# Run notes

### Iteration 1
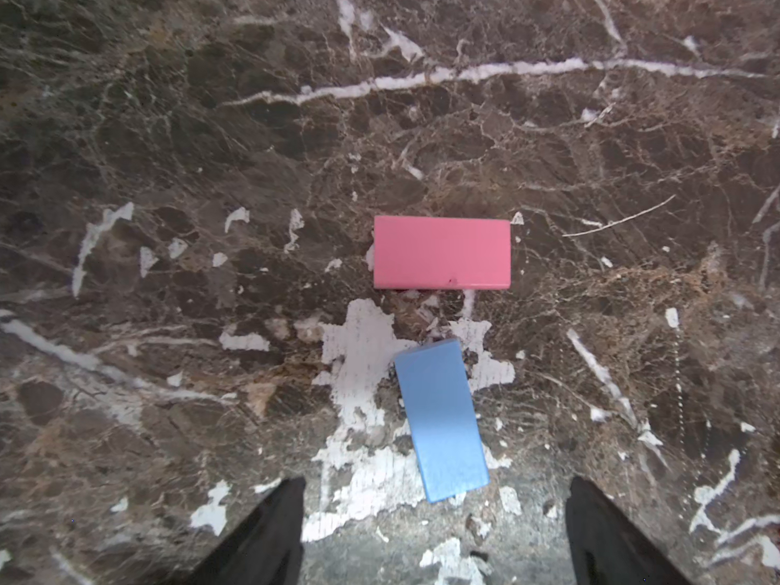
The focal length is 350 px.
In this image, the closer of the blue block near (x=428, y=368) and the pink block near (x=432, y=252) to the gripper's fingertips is the blue block.

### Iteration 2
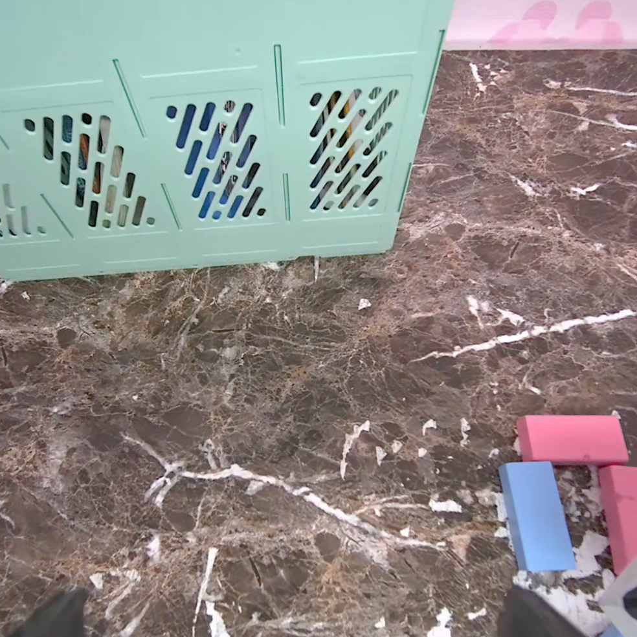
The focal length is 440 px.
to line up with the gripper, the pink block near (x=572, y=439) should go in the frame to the left.
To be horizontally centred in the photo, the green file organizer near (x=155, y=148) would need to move right.
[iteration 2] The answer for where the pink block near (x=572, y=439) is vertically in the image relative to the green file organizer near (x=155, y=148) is down.
